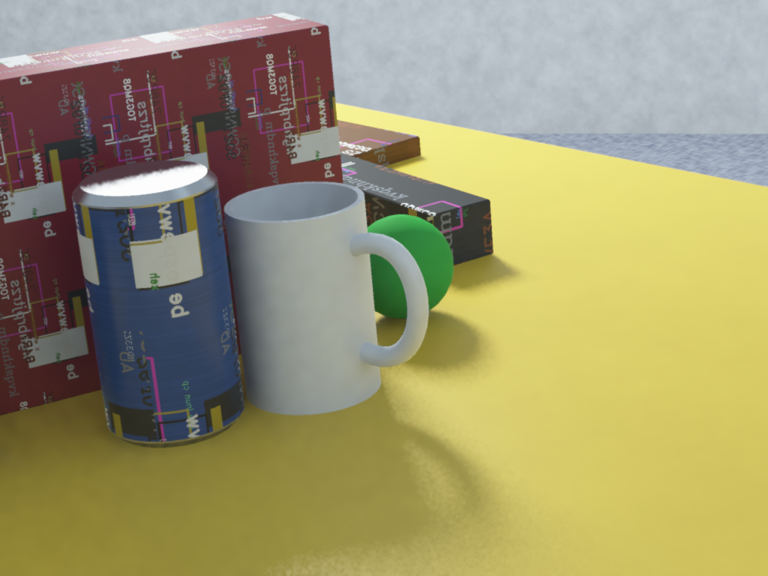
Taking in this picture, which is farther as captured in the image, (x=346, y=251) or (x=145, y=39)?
(x=145, y=39)

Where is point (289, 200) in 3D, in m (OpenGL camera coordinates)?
(-0.047, 0.043, -0.777)

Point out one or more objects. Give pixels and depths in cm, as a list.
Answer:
- mug [313,297]: 72.7 cm

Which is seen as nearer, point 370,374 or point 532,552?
point 532,552

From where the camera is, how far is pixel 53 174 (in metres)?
0.755

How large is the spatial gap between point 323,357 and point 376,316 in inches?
5.17

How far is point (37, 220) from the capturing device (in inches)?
29.82

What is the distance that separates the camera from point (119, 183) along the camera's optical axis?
70.4 centimetres

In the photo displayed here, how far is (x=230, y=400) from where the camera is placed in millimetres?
731

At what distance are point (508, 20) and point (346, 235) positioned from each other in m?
3.660

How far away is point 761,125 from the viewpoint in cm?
417.4

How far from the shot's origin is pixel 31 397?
78.0 centimetres

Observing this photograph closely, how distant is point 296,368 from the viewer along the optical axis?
29.08 inches

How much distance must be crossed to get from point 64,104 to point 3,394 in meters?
0.147

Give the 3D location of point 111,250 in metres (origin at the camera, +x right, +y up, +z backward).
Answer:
(-0.121, 0.017, -0.691)

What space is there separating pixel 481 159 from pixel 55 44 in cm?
383.5

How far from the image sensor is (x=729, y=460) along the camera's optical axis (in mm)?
665

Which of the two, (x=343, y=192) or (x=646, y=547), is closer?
(x=646, y=547)
